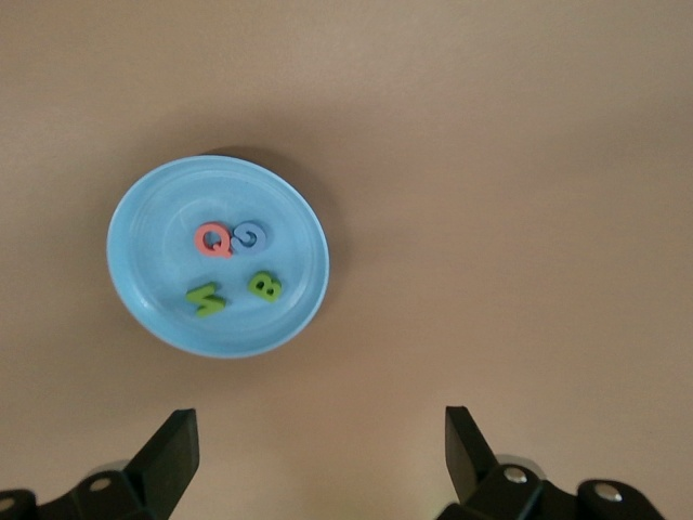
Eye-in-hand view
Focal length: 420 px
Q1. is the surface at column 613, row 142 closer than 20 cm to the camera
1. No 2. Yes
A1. 1

